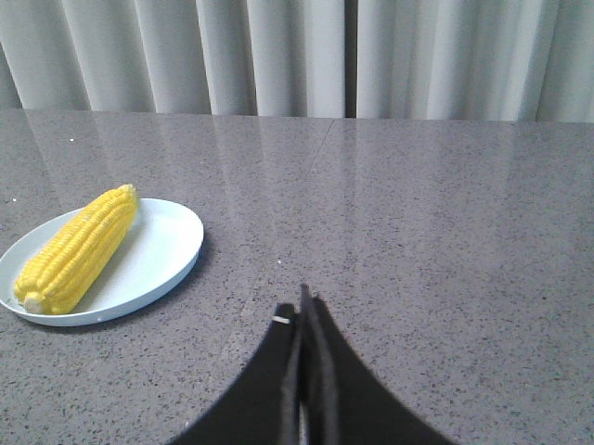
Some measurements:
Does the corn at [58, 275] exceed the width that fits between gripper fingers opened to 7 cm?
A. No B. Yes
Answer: A. No
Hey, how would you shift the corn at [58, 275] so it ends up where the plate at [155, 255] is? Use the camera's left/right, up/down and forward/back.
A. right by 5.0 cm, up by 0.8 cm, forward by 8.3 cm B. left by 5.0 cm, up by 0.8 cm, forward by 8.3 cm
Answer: A. right by 5.0 cm, up by 0.8 cm, forward by 8.3 cm
